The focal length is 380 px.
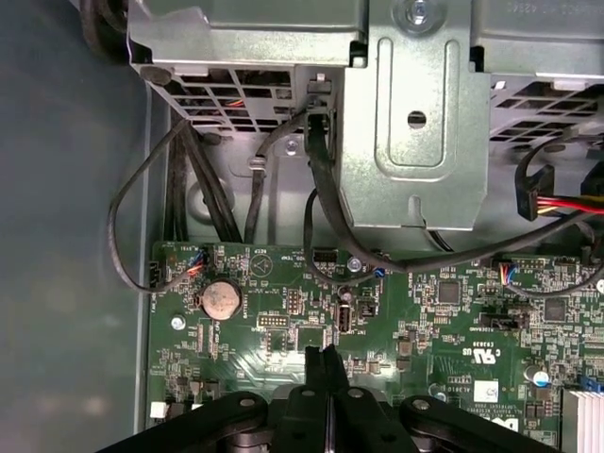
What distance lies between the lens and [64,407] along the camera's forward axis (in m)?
0.140

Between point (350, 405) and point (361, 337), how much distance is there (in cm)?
10.1

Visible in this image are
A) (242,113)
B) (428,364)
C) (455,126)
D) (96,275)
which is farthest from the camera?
(428,364)

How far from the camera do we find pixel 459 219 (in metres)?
0.124

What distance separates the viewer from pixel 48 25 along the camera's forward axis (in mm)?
126

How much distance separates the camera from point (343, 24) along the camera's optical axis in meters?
0.125

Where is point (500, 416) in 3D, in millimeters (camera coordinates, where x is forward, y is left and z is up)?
(206, -112, -102)

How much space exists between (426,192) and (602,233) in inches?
5.85

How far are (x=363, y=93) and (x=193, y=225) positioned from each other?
138 mm

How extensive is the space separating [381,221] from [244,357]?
4.89 inches

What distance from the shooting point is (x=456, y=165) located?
124 mm

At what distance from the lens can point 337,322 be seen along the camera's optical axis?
0.200 metres

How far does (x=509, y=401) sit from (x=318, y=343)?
0.364 feet

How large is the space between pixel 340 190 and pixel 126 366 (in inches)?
5.73

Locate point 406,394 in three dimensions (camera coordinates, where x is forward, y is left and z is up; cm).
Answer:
(20.5, -5.9, -8.9)

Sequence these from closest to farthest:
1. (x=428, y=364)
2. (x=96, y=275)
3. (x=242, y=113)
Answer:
(x=96, y=275)
(x=242, y=113)
(x=428, y=364)

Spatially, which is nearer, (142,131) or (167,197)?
(142,131)

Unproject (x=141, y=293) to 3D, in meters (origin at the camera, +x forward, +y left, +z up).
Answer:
(0.200, 0.085, -0.032)

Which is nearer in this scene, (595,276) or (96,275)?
(96,275)

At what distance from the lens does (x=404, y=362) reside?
0.204 m

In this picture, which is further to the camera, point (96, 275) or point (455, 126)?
point (96, 275)

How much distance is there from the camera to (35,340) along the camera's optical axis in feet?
0.407

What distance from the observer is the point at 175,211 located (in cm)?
22.1
